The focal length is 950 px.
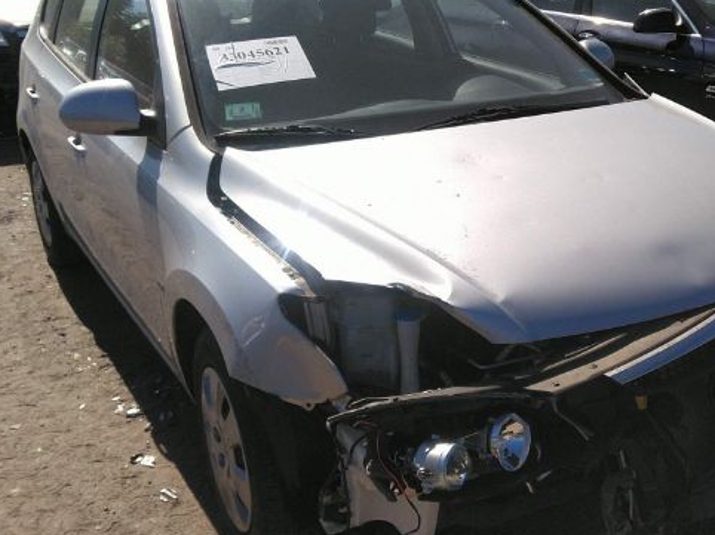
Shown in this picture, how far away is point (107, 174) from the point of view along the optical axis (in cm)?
361

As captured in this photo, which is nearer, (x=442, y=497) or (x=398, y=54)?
(x=442, y=497)

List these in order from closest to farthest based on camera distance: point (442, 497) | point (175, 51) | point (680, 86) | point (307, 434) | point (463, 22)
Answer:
point (442, 497) → point (307, 434) → point (175, 51) → point (463, 22) → point (680, 86)

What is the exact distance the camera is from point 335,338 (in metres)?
2.26

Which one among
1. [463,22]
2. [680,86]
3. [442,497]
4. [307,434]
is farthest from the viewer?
[680,86]

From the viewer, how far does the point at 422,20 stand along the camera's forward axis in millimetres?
3801

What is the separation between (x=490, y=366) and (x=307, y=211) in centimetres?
67

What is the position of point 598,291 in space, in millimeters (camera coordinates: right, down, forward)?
(565, 56, 2181)

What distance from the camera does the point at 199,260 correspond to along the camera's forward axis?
2693mm

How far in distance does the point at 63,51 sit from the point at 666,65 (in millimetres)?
3787

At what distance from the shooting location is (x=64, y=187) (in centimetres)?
446

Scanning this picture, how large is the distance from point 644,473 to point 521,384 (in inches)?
16.5

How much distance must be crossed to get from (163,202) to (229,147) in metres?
0.28

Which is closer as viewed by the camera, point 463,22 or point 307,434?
point 307,434

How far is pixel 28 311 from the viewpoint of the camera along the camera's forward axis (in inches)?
199

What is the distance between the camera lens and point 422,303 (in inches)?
85.3

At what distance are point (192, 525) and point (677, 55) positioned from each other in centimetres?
454

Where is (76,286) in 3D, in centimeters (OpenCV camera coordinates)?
(-150, 10, 531)

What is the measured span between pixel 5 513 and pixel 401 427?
6.21ft

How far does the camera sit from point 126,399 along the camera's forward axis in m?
4.07

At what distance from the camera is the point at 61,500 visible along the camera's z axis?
11.2 feet

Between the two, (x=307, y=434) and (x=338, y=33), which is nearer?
(x=307, y=434)

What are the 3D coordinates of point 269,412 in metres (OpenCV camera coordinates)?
(-0.22, 0.37, 2.46)
